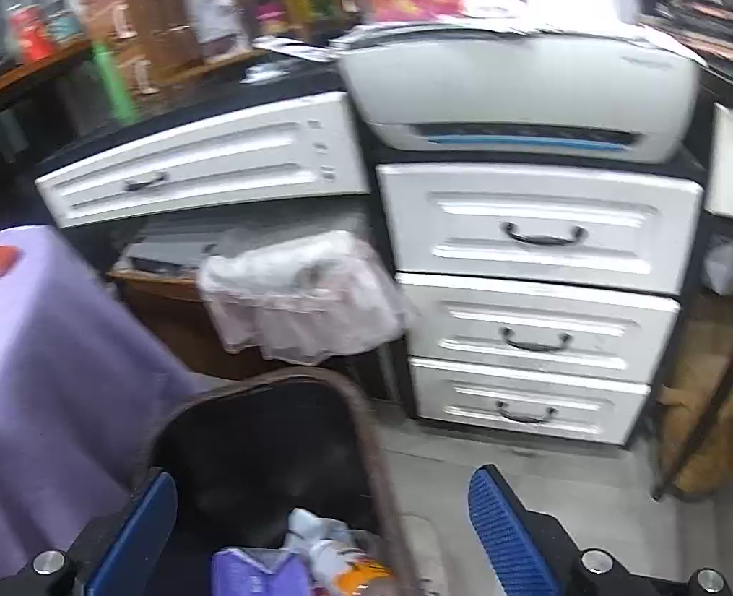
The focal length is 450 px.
Estimate how far from the lens the spot at (115, 76) is. Give it in centimetres.
75.5 cm

Estimate how far the spot at (22, 362) lies from the spot at (575, 53) in the physical scene. Give it in centimetres.
54.1 cm

camera to the spot at (22, 362) distance pls
Give it in centimetres.
22.7 cm

